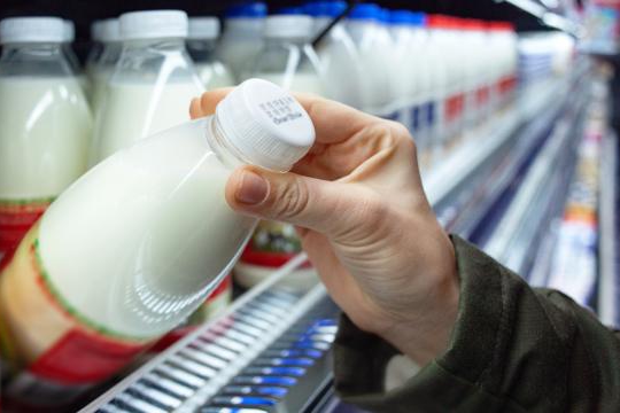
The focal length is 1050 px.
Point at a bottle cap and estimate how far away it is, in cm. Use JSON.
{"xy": [265, 125], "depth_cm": 43.5}
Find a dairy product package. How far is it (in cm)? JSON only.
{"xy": [139, 242], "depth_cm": 45.5}
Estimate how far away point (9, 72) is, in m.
0.520
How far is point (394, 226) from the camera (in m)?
0.512
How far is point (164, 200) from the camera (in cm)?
45.7
